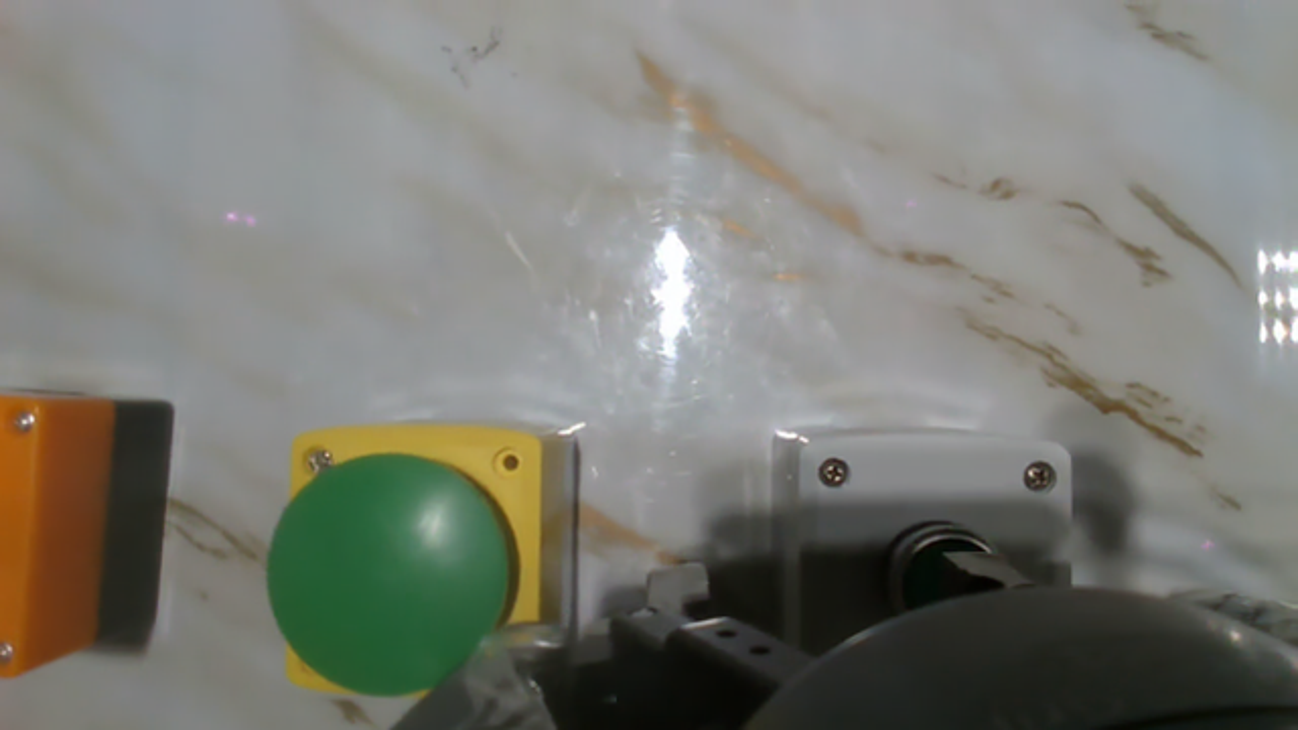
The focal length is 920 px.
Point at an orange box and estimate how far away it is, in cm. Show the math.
Pixel: (55, 426)
Edges: (57, 394), (57, 658)
Size in pixels = 658 - 394 = 264 px
True size ~ 7.7 cm
Distance from the camera = focal length * true size / size in pixels = 920 * 7.7 / 264 = 26.8 cm
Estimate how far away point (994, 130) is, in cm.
31.4
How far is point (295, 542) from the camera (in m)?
0.231
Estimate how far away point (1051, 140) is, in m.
0.313
